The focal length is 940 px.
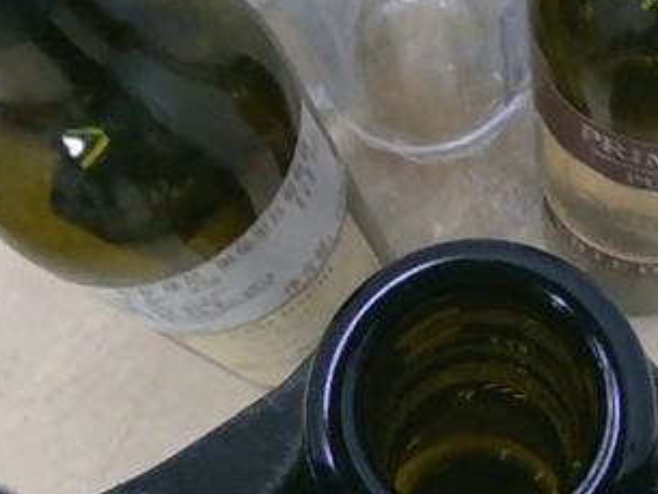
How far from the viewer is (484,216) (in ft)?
1.252

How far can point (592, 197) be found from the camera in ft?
0.796

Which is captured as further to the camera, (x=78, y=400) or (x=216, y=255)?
(x=78, y=400)

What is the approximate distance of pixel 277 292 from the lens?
0.240 metres

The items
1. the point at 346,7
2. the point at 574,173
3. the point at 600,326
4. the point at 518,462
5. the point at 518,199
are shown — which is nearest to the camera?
the point at 600,326

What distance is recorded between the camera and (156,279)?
8.27 inches

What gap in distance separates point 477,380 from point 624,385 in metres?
0.034

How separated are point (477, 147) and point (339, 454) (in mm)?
307

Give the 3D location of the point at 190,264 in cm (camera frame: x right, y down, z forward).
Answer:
(-2.9, 0.4, 20.9)

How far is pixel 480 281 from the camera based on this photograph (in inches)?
4.37

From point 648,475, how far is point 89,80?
12.9 cm

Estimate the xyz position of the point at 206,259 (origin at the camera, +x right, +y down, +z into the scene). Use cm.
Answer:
(-2.5, 0.3, 21.0)

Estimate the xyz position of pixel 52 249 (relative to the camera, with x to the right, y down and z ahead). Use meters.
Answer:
(-0.054, 0.000, 0.201)

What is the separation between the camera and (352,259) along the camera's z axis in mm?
269

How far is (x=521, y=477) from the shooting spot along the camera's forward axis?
147mm

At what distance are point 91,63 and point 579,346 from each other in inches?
4.31

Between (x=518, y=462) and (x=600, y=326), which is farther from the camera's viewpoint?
(x=518, y=462)

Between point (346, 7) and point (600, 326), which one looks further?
point (346, 7)

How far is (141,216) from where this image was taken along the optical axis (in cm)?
19.6

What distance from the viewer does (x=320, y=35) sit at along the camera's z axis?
1.076ft

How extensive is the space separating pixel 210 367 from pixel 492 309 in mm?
284

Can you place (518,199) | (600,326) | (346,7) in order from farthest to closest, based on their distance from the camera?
(518,199)
(346,7)
(600,326)

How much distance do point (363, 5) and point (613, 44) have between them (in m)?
0.139
